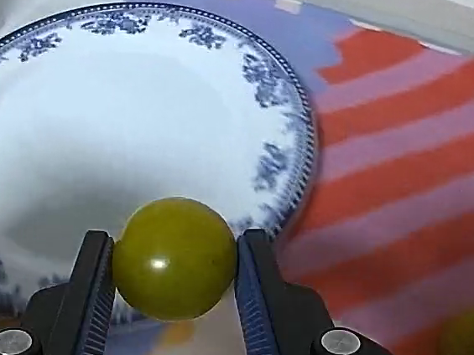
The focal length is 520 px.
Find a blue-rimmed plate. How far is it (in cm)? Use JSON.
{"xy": [104, 110], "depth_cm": 28.7}
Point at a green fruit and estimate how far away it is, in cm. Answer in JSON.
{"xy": [174, 261], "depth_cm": 10.8}
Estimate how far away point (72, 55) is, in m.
0.319
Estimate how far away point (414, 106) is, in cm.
26.8
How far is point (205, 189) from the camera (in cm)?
24.0
